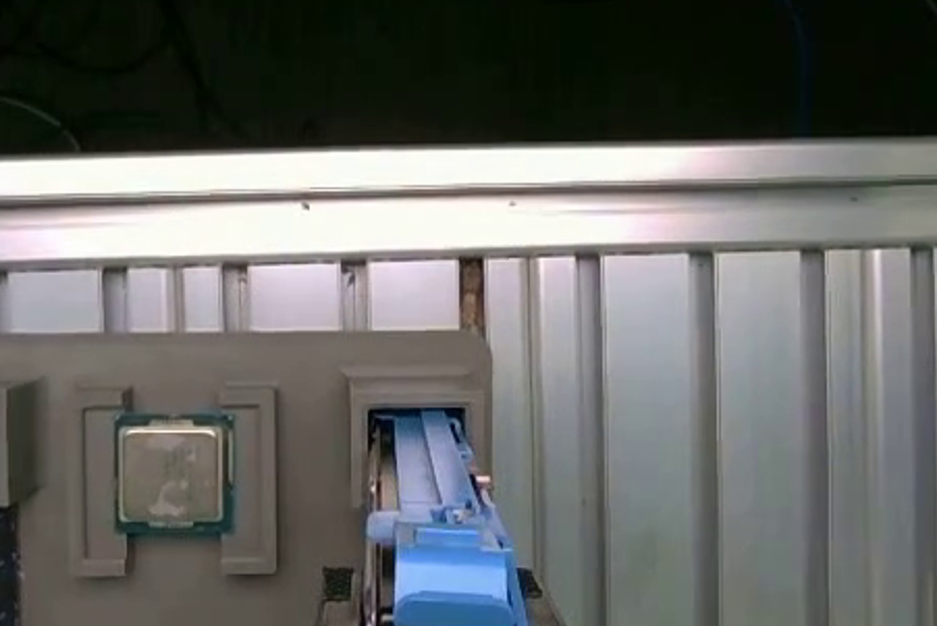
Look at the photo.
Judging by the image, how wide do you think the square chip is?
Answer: ~3.5 cm
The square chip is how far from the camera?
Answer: ~25.5 cm
